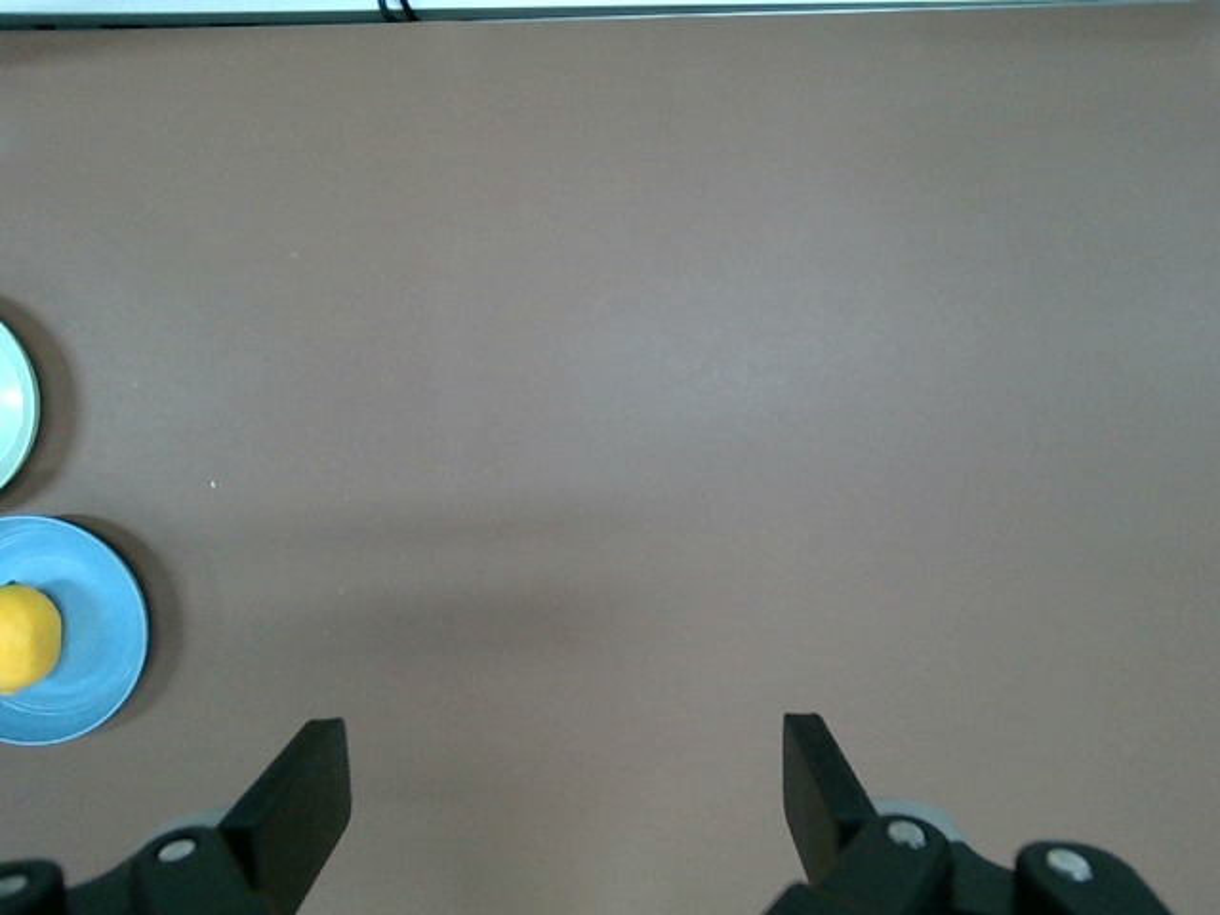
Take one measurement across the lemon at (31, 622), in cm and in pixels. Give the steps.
Actual size: about 8.0 cm
Edges: (31, 588), (31, 685)
Size in the image = 685 - 588 = 97 px
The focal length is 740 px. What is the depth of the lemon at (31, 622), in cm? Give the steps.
Depth = focal length * actual size / size in the image = 740 * 8.0 / 97 = 61.0 cm
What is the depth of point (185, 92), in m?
0.62
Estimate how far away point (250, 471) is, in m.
0.64
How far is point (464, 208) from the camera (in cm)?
62.3
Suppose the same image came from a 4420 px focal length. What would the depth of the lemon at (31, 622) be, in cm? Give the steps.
Depth = focal length * actual size / size in the image = 4420 * 8.0 / 97 = 364.5 cm
